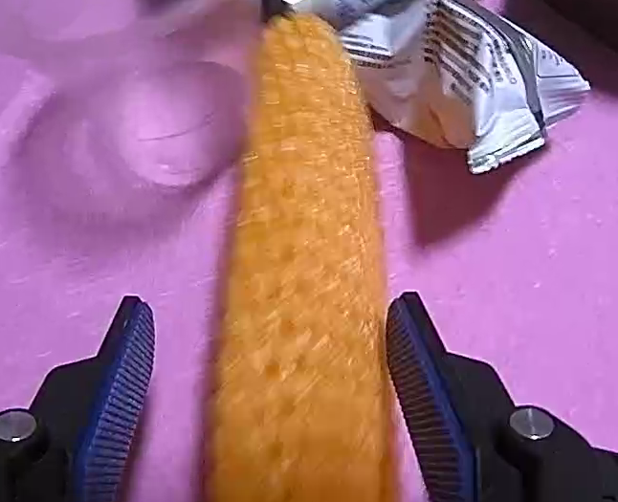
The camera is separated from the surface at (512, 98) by 15.4 centimetres.
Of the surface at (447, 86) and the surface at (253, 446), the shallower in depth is the surface at (253, 446).
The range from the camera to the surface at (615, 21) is 18.3 centimetres.
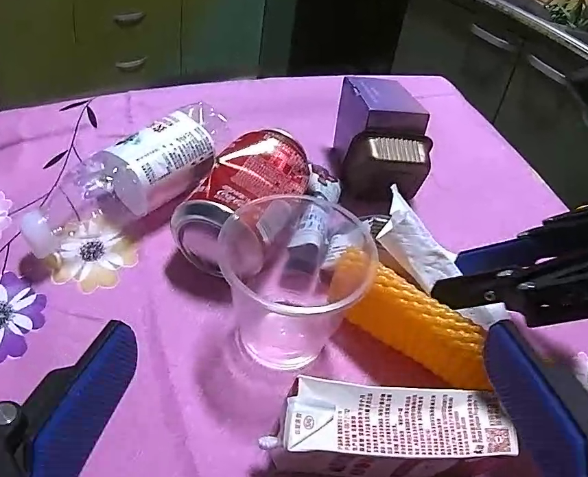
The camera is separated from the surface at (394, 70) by 119.6 centimetres.
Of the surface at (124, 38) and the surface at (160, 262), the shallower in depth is the surface at (160, 262).
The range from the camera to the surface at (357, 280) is 21.1 centimetres.
